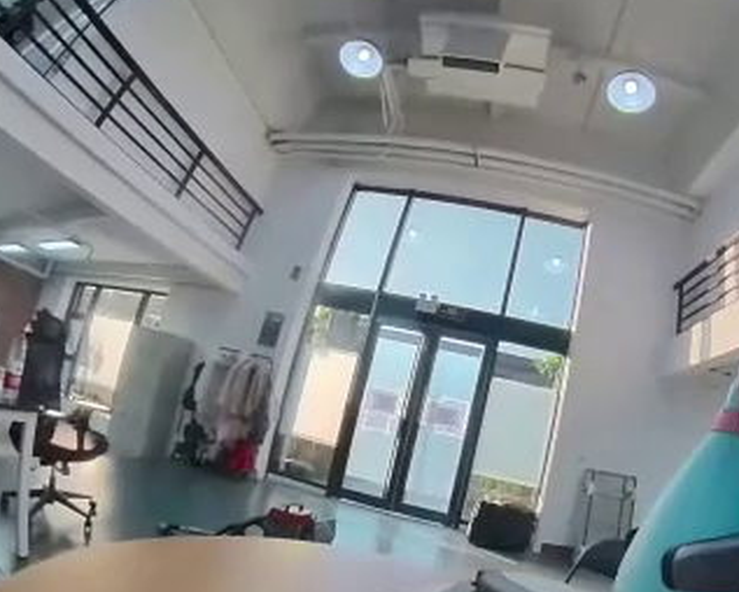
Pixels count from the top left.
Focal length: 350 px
### Find the distance between the glazed entrance at (423, 411) and the camera. (in meters)
3.92

### Need depth of point (148, 341) from the camera. (in meters)
4.56

### Could you figure out which of point (544, 367) and point (376, 217) is farther away?
point (376, 217)

